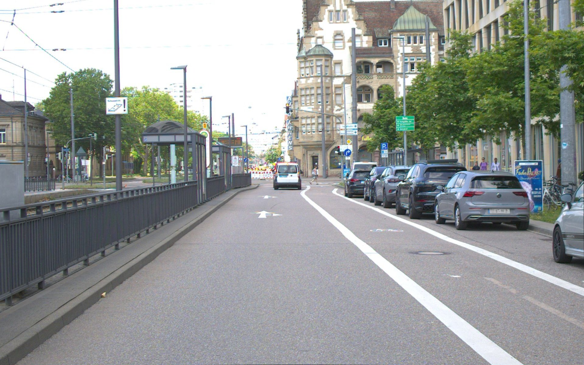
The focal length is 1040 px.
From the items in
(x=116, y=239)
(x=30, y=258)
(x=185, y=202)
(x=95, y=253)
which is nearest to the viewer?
(x=30, y=258)

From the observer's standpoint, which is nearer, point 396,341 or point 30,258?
point 396,341

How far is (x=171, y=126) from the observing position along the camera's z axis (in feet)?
123

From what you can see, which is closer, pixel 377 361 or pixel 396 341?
pixel 377 361

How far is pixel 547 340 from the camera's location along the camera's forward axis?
9.32m

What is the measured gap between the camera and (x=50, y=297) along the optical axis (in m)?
11.3

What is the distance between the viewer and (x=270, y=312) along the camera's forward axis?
1106cm

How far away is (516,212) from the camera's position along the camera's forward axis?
2472 cm

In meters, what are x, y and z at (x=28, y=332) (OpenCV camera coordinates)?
(-2.23, 1.30, 8.88)

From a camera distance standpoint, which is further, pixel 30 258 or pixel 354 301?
pixel 354 301

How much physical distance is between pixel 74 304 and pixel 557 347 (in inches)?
189

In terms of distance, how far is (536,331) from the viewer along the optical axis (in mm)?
9821

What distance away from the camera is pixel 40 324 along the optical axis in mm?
9284

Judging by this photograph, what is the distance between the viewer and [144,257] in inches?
641

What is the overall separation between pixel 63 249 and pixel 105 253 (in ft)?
9.68

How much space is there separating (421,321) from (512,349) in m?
1.58

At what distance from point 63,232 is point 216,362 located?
4.75 m

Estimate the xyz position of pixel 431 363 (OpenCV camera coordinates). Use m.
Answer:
(1.10, 1.43, 8.14)

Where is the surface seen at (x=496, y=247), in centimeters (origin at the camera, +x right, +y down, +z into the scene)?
(403, 133, 2037)

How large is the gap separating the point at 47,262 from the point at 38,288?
0.62 m

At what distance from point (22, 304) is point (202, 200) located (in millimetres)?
23094

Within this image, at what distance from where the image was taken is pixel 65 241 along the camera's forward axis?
12.5m

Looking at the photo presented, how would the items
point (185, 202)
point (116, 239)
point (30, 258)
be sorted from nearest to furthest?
1. point (30, 258)
2. point (116, 239)
3. point (185, 202)
